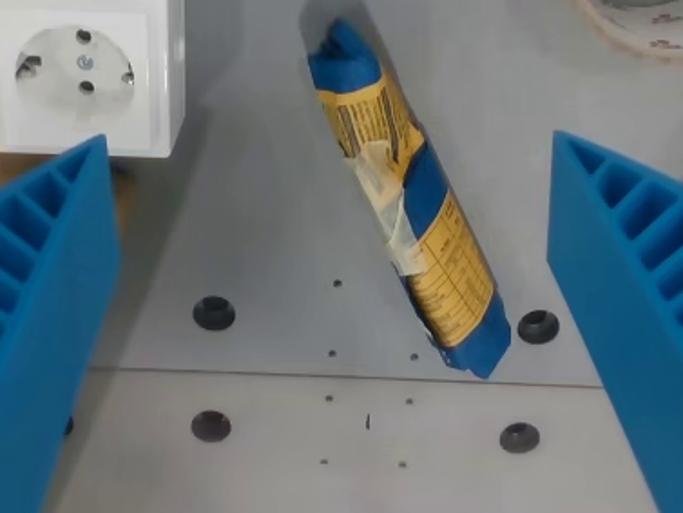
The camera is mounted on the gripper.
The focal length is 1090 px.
How long is the slim blue-and-yellow crinkled plastic bag at (x=408, y=200)? [cm]
15.5cm

Roughly how far is the white square wall socket at (x=82, y=51) from the slim blue-and-yellow crinkled plastic bag at (x=408, y=200) in the actual scene? [cm]
13.1cm

